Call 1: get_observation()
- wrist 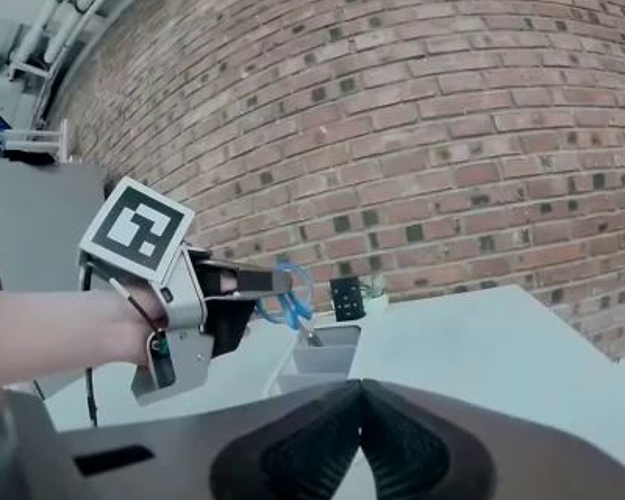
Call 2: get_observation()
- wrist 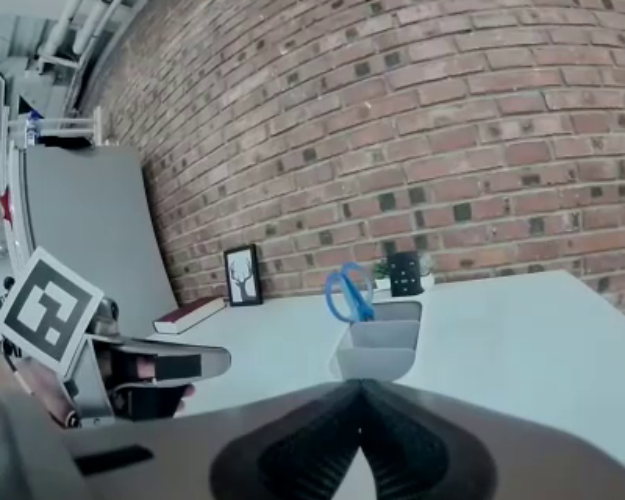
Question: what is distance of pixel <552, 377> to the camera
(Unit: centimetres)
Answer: Roughly 16.1 cm

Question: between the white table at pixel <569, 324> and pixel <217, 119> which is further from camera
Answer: Pixel <217, 119>

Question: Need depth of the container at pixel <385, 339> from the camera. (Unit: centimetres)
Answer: Roughly 25.0 cm

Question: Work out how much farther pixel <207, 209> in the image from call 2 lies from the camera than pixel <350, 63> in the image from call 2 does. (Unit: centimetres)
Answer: Roughly 36.9 cm

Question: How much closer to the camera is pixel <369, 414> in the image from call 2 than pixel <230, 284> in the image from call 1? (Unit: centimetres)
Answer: 12.7 cm

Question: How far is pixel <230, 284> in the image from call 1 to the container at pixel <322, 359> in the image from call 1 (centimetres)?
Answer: Roughly 14.0 cm

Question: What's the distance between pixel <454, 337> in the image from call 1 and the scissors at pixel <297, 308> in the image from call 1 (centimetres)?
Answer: Roughly 28.0 cm

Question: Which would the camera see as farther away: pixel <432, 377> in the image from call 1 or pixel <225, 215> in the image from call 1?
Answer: Pixel <225, 215> in the image from call 1

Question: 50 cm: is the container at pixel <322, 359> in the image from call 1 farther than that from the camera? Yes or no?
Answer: No

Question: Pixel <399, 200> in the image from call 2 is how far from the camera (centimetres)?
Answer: Roughly 56.1 cm

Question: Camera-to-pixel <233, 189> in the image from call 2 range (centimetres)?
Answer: Roughly 82.0 cm

